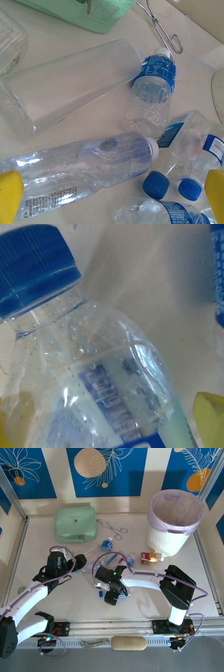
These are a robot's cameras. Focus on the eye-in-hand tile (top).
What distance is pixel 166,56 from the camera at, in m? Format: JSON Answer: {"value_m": 0.306}
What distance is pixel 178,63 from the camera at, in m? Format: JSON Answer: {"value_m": 0.414}
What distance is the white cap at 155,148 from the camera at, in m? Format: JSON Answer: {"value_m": 0.241}
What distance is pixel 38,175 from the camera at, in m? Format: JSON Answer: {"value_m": 0.145}
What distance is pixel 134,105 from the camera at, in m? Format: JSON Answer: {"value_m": 0.243}
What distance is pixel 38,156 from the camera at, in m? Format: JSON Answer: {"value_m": 0.149}
